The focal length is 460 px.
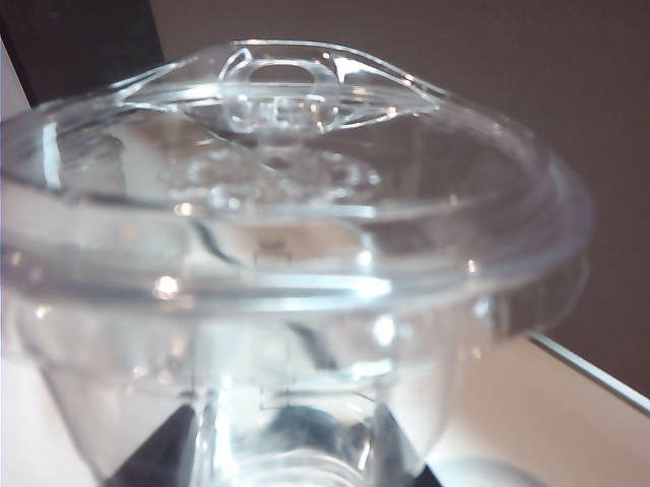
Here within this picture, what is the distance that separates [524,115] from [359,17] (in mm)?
165

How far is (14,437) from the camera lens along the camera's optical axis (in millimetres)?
322

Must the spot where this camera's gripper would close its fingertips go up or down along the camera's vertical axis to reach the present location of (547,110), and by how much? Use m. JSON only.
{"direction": "up", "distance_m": 0.112}

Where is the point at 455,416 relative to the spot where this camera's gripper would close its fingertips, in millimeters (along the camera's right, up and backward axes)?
(91, -78, -211)

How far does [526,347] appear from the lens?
1.162 feet

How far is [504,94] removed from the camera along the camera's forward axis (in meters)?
0.282

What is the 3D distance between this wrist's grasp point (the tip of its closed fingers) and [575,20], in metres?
0.238

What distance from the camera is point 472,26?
282 mm

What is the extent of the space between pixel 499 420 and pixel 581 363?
0.276 ft

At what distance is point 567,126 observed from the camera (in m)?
0.256

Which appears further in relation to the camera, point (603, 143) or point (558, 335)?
point (558, 335)

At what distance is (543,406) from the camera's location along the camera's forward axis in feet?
1.010

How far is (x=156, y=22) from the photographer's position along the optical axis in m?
0.781

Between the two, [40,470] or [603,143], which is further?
[40,470]

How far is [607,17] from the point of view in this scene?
0.217 meters

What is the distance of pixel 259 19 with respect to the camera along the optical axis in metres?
0.499

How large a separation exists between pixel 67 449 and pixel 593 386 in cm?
36.0

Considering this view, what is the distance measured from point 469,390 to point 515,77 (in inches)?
8.16

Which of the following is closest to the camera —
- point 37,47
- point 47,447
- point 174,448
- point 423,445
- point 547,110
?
point 174,448

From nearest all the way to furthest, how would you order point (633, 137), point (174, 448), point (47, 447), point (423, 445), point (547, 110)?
point (174, 448) < point (633, 137) < point (547, 110) < point (423, 445) < point (47, 447)

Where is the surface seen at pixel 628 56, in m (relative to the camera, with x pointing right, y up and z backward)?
(0.139, 0.087, -0.216)

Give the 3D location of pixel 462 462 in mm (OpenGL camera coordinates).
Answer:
(79, -133, -280)

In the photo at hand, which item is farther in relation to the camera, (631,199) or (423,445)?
(423,445)

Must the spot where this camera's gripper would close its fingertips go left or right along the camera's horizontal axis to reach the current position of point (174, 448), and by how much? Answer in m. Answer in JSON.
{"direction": "left", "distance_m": 0.019}

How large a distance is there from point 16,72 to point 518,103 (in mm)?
2945

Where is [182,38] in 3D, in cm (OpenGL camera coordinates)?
(-22.8, 31.3, -71.3)

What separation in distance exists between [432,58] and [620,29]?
0.126m
